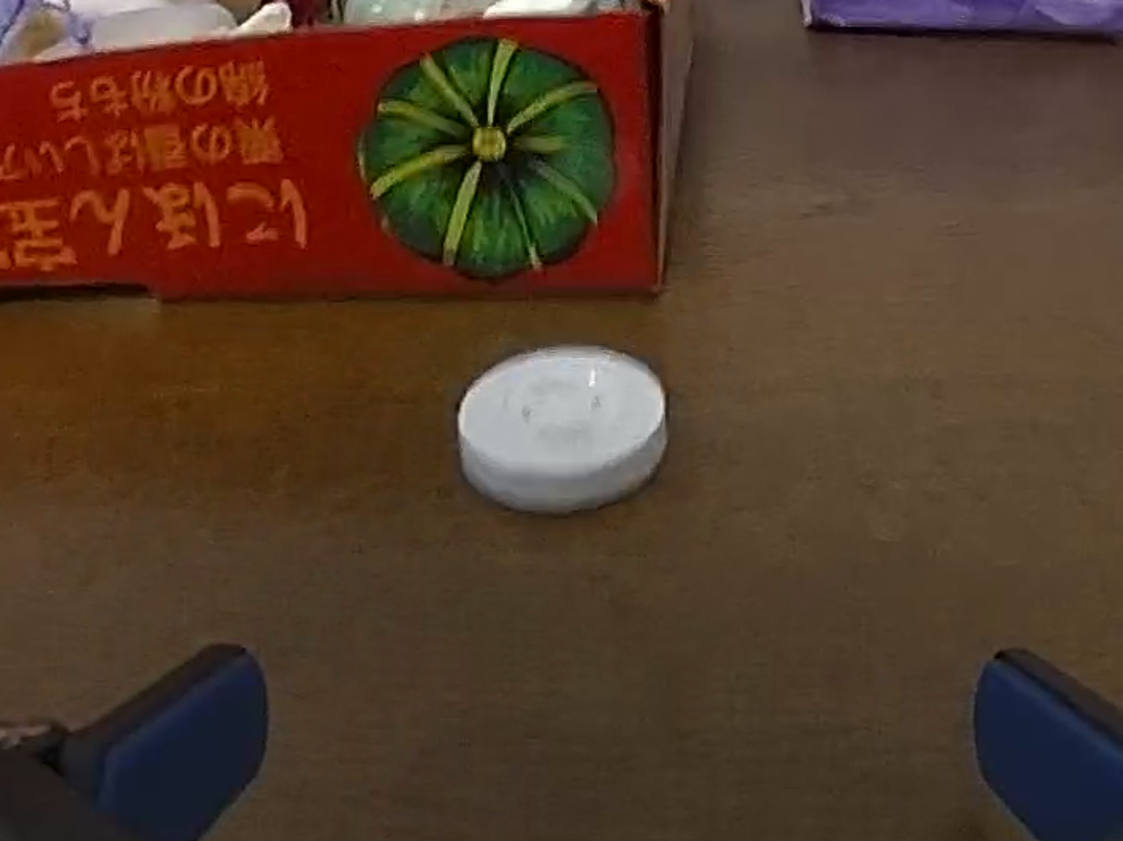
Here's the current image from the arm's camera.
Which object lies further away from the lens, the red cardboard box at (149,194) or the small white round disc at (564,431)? The red cardboard box
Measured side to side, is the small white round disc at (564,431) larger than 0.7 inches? Yes
